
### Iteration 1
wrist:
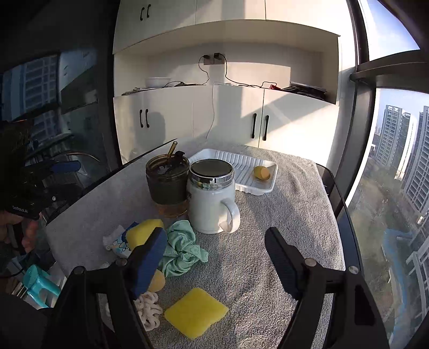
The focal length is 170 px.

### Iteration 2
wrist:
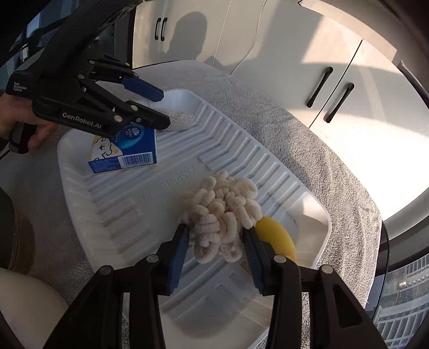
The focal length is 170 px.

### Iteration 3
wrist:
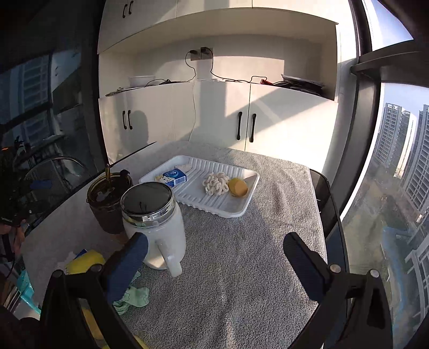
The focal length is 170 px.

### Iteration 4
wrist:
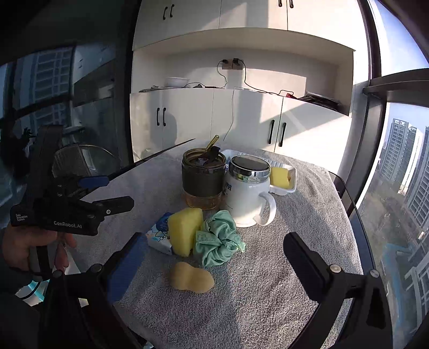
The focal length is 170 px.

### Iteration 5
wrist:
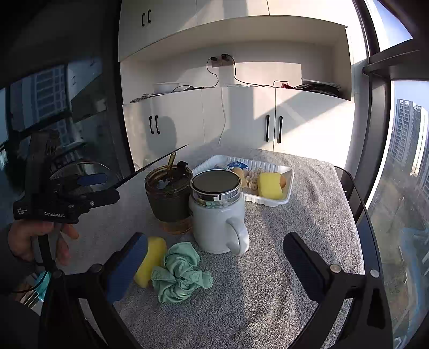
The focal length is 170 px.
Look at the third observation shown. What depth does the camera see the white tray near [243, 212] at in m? 0.310 m
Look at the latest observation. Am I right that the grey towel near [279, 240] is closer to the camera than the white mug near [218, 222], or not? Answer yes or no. No
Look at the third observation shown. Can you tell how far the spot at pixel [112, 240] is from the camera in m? 0.267 m
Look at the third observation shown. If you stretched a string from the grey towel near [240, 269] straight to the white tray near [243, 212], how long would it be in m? 0.109 m
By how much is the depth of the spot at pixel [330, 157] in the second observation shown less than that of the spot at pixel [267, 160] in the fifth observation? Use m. 0.324 m
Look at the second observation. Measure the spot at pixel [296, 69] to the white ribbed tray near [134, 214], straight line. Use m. 0.460 m
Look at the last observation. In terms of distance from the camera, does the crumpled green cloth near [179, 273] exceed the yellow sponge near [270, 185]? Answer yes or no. No
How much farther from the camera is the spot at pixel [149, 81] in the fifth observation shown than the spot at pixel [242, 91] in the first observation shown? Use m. 0.492 m
